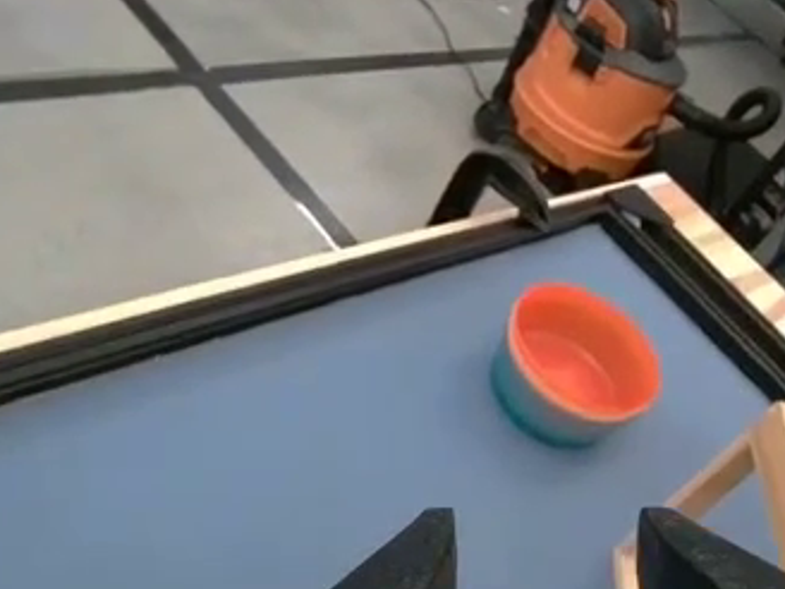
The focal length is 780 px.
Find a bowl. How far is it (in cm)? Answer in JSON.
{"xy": [575, 365], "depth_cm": 60.5}
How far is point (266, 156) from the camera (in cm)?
207.1
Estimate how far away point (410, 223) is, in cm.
215.1
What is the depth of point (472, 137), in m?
2.618
